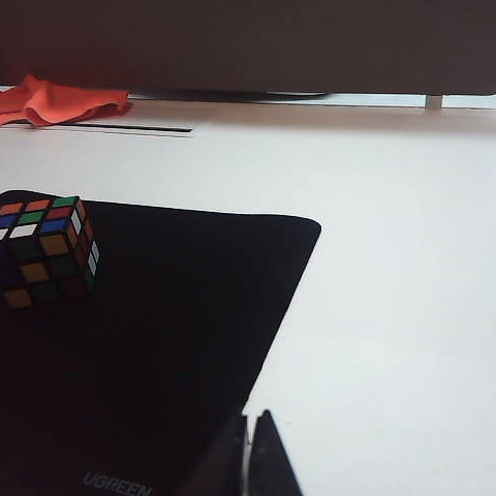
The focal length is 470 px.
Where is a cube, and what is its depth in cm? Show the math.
Position in the image: (38, 245)
Opposite edges: (29, 201), (49, 301)
Span in the image = √((49 − 29)² + (301 − 201)²) = 102 px
Real span ≈ 7.7 cm
Depth = focal length × real span / span in the image = 470 × 7.7 / 102 = 35.5 cm
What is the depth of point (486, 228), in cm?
40.5
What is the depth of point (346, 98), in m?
0.746
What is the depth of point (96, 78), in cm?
79.7
